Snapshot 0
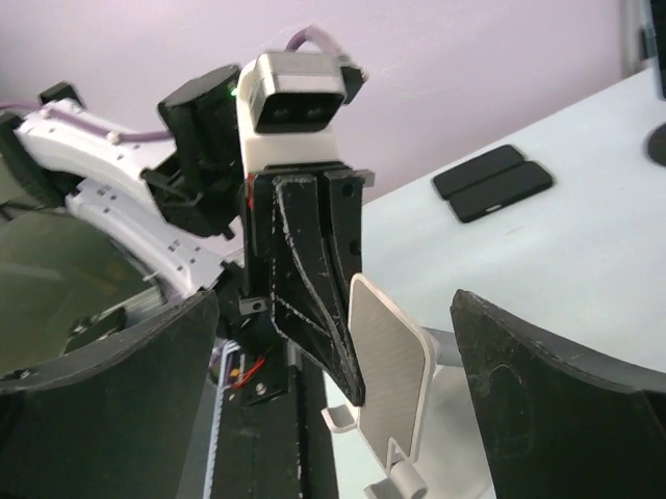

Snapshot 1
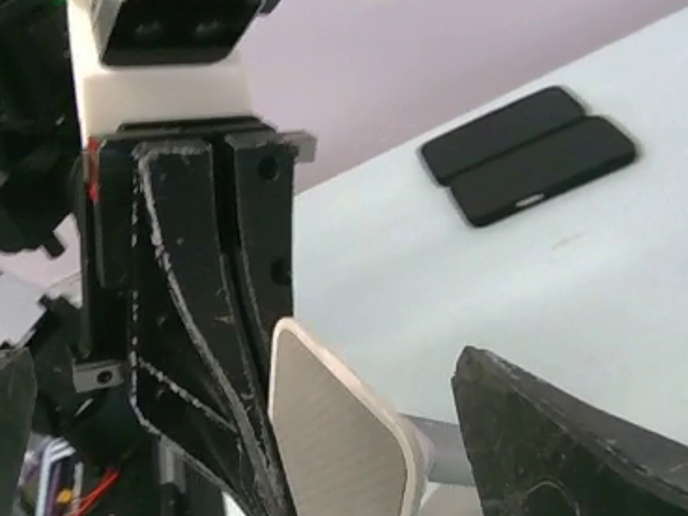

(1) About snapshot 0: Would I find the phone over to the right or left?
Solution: right
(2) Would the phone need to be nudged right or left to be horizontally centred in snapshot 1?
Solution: left
